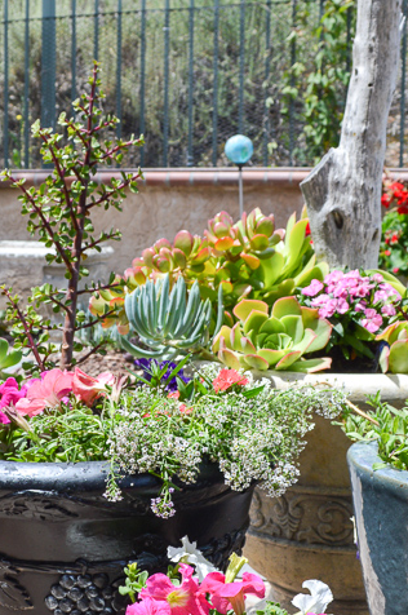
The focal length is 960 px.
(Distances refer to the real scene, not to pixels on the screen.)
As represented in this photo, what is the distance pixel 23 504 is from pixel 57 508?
0.05 m

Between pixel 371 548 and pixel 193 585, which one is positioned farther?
pixel 371 548

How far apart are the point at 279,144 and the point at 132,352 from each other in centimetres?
664

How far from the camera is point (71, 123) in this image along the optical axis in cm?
199

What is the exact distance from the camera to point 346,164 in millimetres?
2670

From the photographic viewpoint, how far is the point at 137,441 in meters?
1.48

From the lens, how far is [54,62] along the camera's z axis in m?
6.99

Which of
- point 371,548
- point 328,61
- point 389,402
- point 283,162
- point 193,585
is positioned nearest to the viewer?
point 193,585

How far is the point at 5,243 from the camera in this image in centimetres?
658

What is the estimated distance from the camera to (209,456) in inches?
61.8

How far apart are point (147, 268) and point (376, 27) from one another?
2.92 ft

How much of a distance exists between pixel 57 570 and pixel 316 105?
5079 millimetres

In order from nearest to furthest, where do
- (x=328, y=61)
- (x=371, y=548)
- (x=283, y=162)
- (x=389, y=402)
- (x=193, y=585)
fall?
1. (x=193, y=585)
2. (x=371, y=548)
3. (x=389, y=402)
4. (x=328, y=61)
5. (x=283, y=162)

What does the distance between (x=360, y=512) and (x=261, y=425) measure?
8.4 inches

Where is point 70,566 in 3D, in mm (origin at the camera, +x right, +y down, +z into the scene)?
(-213, 414, 1509)

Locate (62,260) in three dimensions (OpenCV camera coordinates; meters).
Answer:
(-0.30, -0.10, 2.05)

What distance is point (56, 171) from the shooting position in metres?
1.97

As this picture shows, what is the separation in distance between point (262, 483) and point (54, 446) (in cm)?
36

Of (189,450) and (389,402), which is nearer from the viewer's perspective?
(189,450)

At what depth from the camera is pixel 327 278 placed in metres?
2.41

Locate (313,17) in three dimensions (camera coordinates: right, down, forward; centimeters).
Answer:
(80, -216, 741)

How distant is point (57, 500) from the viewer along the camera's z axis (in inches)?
57.4

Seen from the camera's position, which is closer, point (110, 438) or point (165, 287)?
point (110, 438)
